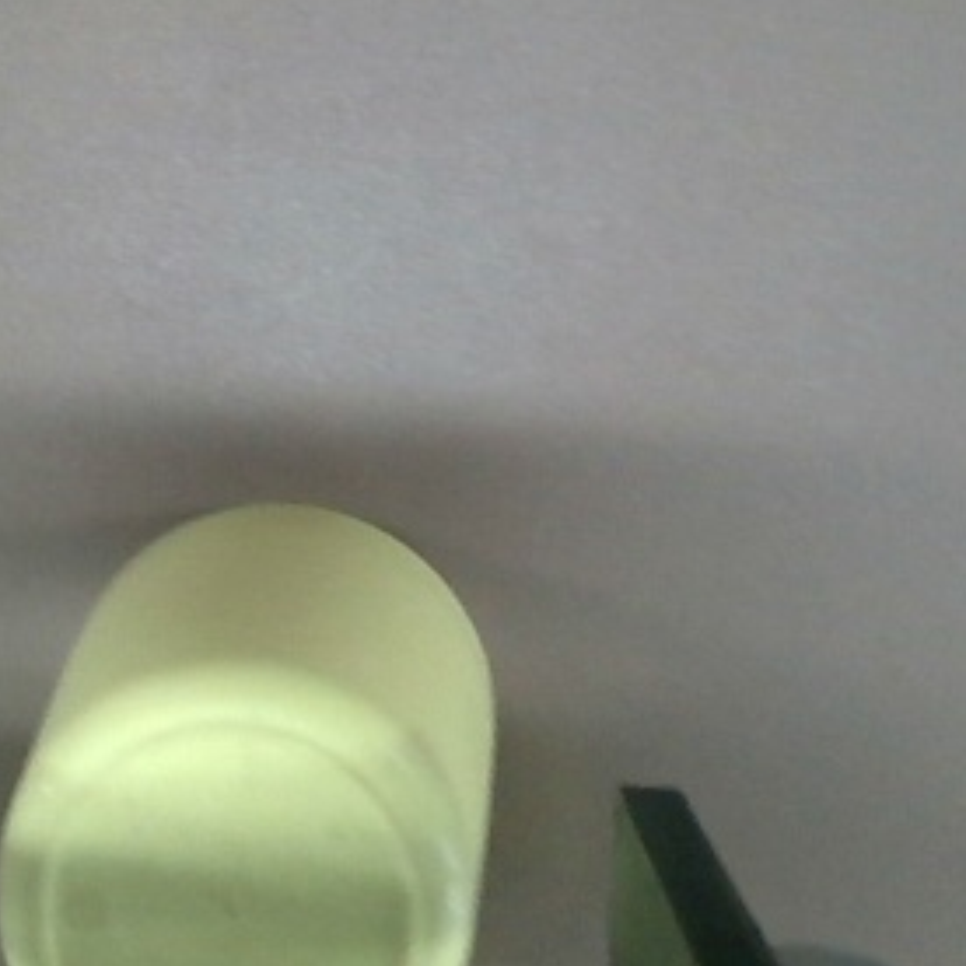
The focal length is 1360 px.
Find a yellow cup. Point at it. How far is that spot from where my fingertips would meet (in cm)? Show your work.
Where the fingertips would meet: pixel (227, 820), depth ~ 16.4 cm
Yellow cup: pixel (243, 848), depth ~ 15.7 cm
Ahead = object depth - fingertip depth = 15.7 - 16.4 = -0.7 cm
Right of the fingertips ~ 0.2 cm
Down from the fingertips ~ 0.1 cm
Straight-line distance = sqrt(ahead**2 + right**2 + down**2) = sqrt((-0.7)**2 + 0.2**2 + 0.1**2) = 0.7 cm
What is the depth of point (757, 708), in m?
0.236
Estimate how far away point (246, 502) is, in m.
0.240
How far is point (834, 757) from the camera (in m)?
0.236
